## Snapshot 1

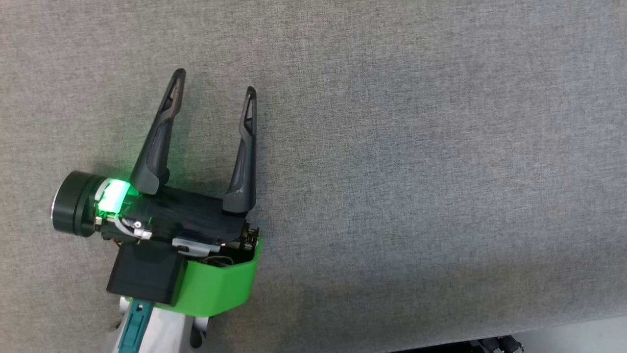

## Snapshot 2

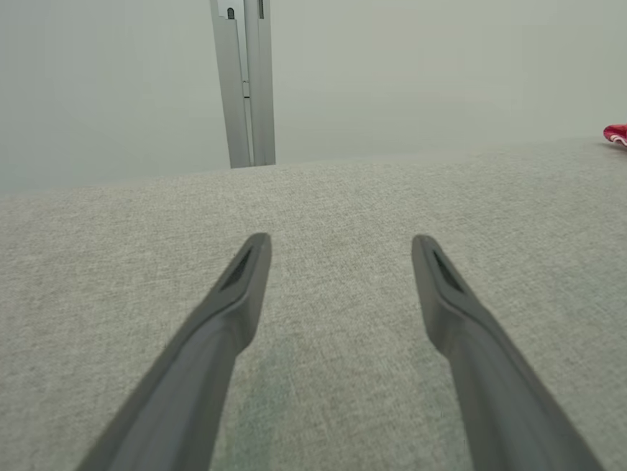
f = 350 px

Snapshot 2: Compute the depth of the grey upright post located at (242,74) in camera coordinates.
about 530 millimetres
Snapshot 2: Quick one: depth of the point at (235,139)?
about 580 millimetres
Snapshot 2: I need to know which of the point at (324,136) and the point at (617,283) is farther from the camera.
the point at (324,136)
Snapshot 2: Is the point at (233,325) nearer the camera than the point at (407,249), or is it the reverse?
the point at (233,325)
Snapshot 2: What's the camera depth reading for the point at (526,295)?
about 143 millimetres
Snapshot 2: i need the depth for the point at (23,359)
about 116 millimetres
